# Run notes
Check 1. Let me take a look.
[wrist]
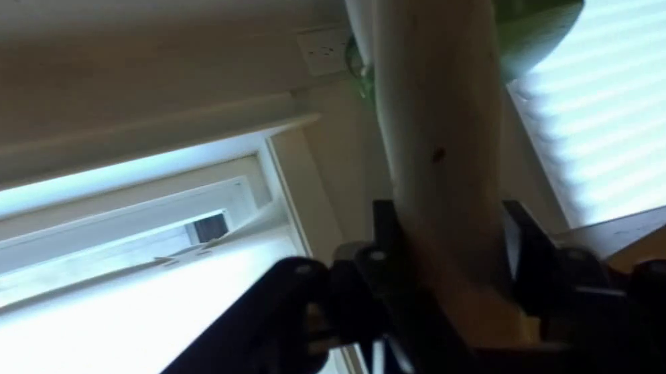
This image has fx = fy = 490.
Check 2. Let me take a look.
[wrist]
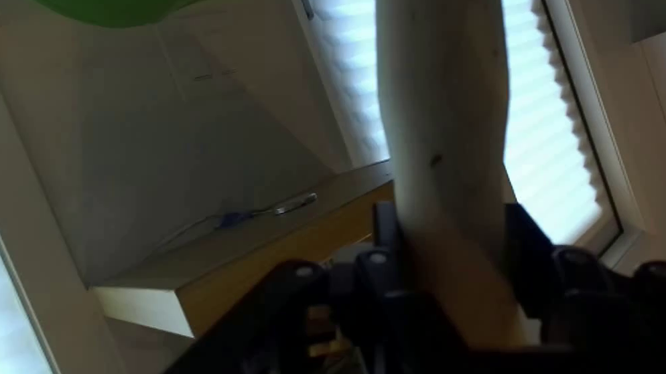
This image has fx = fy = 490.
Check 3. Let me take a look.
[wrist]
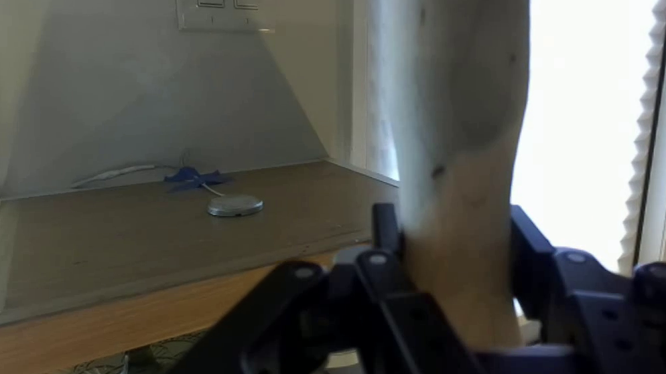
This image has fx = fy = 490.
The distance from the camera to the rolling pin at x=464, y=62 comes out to 12.6 cm.
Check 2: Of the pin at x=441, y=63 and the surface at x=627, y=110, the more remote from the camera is the surface at x=627, y=110.
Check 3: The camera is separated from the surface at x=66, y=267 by 36.4 cm.
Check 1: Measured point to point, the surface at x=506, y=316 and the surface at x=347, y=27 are 81.1 cm apart.
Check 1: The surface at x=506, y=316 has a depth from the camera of 13.4 cm.
